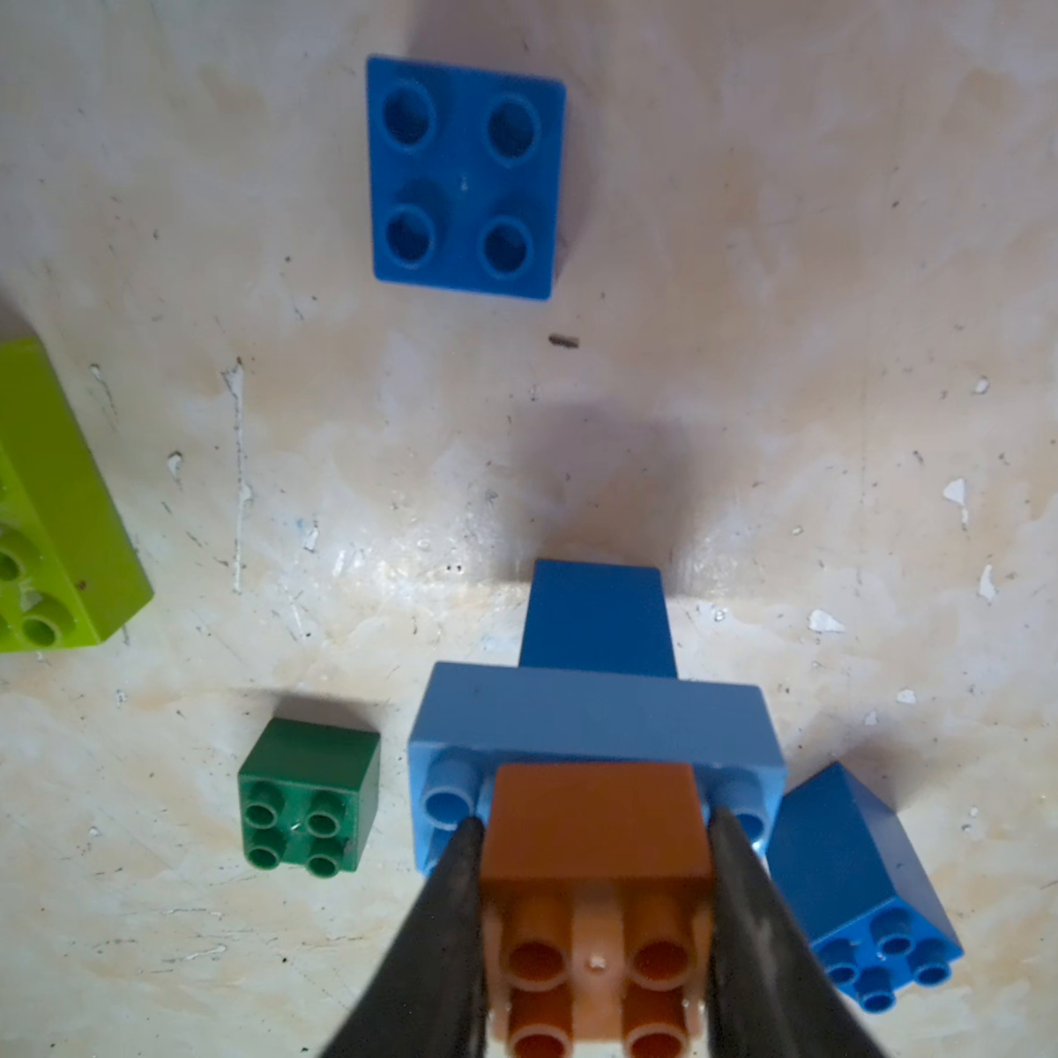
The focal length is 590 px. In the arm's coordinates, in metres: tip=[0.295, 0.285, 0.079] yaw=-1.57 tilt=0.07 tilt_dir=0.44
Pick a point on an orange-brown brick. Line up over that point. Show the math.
Orange-brown brick: at (592, 963)
Going straight down, the gripper lands at: (594, 847)
Error right in the picture ≈ 0.001 m
Error up in the picture ≈ 0.000 m
Picture right, in the arm's axes = (cos(yaw), sin(yaw)) = (cos(-1.57), sin(-1.57)) = (0.001, -1.000)
Picture up, in the arm's axes = (-sin(yaw), cos(yaw)) = (1.000, 0.001)
Move = error right × picture right + error up × picture up = 0.001 × (0.001, -1.000) + 0.000 × (1.000, 0.001) = (0.000, -0.001) m
Goal = tip + move = (0.295, 0.285) + (0.000, -0.001) = (0.295, 0.284) m
Distance to move = √(0.000² + (-0.001)²) = 0.001 m
Lined up already (within 0.02 m)? 0.001 < 0.02, so yes
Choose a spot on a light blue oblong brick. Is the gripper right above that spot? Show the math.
Light blue oblong brick: at (592, 711)
Going straight down, the gripper lands at: (594, 847)
Error right in the picture ≈ -0.001 m
Error up in the picture ≈ 0.011 m
Picture right, in the arm's axes = (cos(yaw), sin(yaw)) = (cos(-1.57), sin(-1.57)) = (0.001, -1.000)
Picture up, in the arm's axes = (-sin(yaw), cos(yaw)) = (1.000, 0.001)
Move = error right × picture right + error up × picture up = -0.001 × (0.001, -1.000) + 0.011 × (1.000, 0.001) = (0.011, 0.001) m
Goal = tip + move = (0.295, 0.285) + (0.011, 0.001) = (0.306, 0.286) m
Distance to move = √(0.011² + 0.001²) = 0.011 m
Lined up (within 0.02 m)? 0.011 < 0.02, so yes
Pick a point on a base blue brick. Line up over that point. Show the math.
Base blue brick: at (597, 614)
Going straight down, the gripper lands at: (594, 847)
Error right in the picture ≈ 0.000 m
Error up in the picture ≈ 0.010 m
Picture right, in the arm's axes = (cos(yaw), sin(yaw)) = (cos(-1.57), sin(-1.57)) = (0.001, -1.000)
Picture up, in the arm's axes = (-sin(yaw), cos(yaw)) = (1.000, 0.001)
Move = error right × picture right + error up × picture up = 0.000 × (0.001, -1.000) + 0.010 × (1.000, 0.001) = (0.010, 0.000) m
Goal = tip + move = (0.295, 0.285) + (0.010, 0.000) = (0.305, 0.285) m
Distance to move = √(0.010² + 0.000²) = 0.010 m
Lined up already (within 0.02 m)? 0.010 < 0.02, so yes
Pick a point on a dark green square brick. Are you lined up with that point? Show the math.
Dark green square brick: at (308, 793)
Going straight down, the gripper lands at: (594, 847)
Error right in the picture ≈ -0.077 m
Error up in the picture ≈ -0.043 m, after correcting for the viewing angle (in raw pixels, the point is above the landing spot)
Picture right, in the arm's axes = (cos(yaw), sin(yaw)) = (cos(-1.57), sin(-1.57)) = (0.001, -1.000)
Picture up, in the arm's axes = (-sin(yaw), cos(yaw)) = (1.000, 0.001)
Move = error right × picture right + error up × picture up = -0.077 × (0.001, -1.000) + (-0.043) × (1.000, 0.001) = (-0.043, 0.077) m
Goal = tip + move = (0.295, 0.285) + (-0.043, 0.077) = (0.252, 0.362) m
Distance to move = √((-0.043)² + 0.077²) = 0.088 m
Lined up (within 0.02 m)? 0.088 ≥ 0.02, so no
